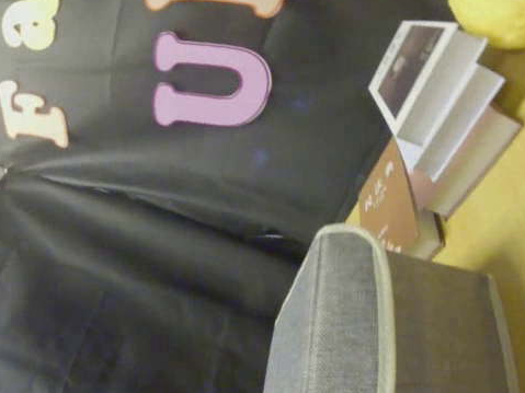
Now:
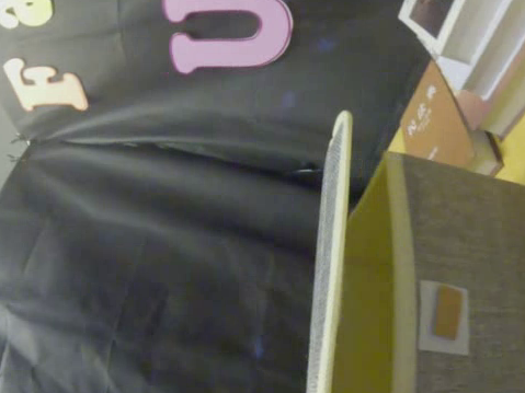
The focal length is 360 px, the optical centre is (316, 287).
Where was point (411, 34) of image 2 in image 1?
[376, 108]
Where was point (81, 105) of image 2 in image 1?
[62, 142]
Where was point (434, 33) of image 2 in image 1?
[395, 111]
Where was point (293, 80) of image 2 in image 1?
[263, 144]
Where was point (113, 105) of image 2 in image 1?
[92, 147]
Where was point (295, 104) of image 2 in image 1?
[265, 164]
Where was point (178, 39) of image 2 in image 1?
[162, 90]
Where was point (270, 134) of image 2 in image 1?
[235, 195]
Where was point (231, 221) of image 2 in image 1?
[190, 277]
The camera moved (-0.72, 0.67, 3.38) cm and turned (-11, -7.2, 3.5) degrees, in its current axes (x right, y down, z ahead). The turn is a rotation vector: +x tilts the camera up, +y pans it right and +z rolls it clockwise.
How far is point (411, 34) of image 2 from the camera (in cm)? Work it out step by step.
Same point in image 1: (376, 108)
Lens distortion: too large to triangulate
Estimated depth ≈ 58.7 cm
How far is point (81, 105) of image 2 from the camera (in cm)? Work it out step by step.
Same point in image 1: (62, 142)
Lens distortion: too large to triangulate
Estimated depth ≈ 84.9 cm
